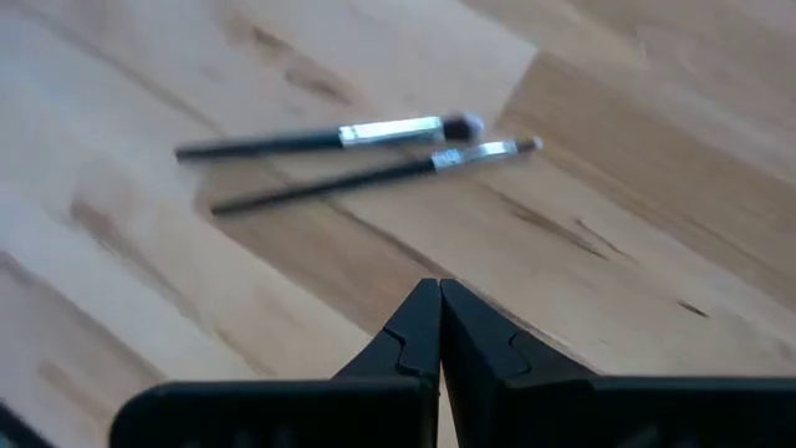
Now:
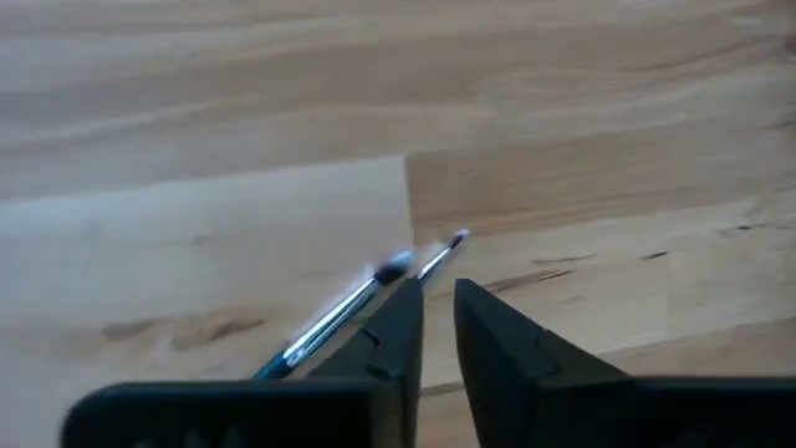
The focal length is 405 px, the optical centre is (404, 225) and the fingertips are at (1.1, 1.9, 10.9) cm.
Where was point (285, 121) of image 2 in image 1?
out of view
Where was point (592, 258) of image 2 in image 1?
[630, 260]
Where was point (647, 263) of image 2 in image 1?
[679, 307]
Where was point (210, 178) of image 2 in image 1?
out of view
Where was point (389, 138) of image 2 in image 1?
[539, 27]
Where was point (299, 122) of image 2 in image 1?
out of view
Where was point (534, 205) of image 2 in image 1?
[615, 170]
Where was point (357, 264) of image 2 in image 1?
[437, 106]
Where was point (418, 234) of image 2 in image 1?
[501, 121]
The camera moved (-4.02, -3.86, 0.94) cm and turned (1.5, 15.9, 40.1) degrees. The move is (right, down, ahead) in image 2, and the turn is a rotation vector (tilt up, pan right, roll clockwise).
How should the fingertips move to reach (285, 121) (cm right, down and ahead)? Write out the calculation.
Match in image 1: out of view, so can't triangulate
Depth ≈ 13.0 cm
Right of the camera = (x - centre x) * depth / focal length = (285 - 404) * 13.0 / 405 = -3.8 cm
Down from the camera = (y - centre y) * depth / focal length = (121 - 225) * 13.0 / 405 = -3.3 cm
From the fingertips = (right, down, depth) - fingertips = (-3.8, -3.3, 13.0) - (1.1, 1.9, 10.9) = (-4.9, -5.2, 2.1) cm
Between the fingers? no
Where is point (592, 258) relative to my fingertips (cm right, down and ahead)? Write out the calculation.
Match in image 1: (630, 260)
Lens distortion: small
Corrected for the turn = (630, 260) rotated by (-1.5, -15.9, -40.1) degrees = (484, 163)
Disparity in x = 484 - 592 = -108 px
Pixels from centre = 484 - 404 = 80 px
Depth = (focal length * move right - pixels from centre * move ahead) / disparity = (405 * (-4.02) - 80 * 0.94) / (-108) = (-1628.1 - 75.2) / (-108) = -1703.3 / (-108) = 15.8 cm
Right of the camera = (x - centre x) * depth / focal length = (592 - 404) * 15.8 / 405 = 7.3 cm
Down from the camera = (y - centre y) * depth / focal length = (258 - 225) * 15.8 / 405 = 1.3 cm
From the fingertips = (right, down, depth) - fingertips = (7.3, 1.3, 15.8) - (1.1, 1.9, 10.9) = (6.2, -0.6, 4.9) cm
Between the fingers? no
